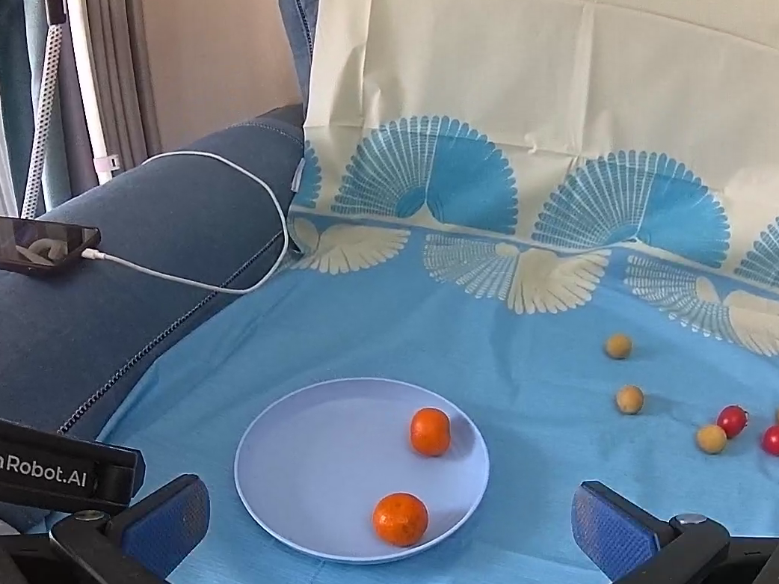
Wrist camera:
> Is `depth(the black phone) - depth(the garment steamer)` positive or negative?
negative
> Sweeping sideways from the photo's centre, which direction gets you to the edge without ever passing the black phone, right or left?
right
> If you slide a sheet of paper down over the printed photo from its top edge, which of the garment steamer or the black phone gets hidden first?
the garment steamer
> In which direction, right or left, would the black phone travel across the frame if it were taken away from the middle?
left
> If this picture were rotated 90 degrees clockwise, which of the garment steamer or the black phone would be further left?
the black phone
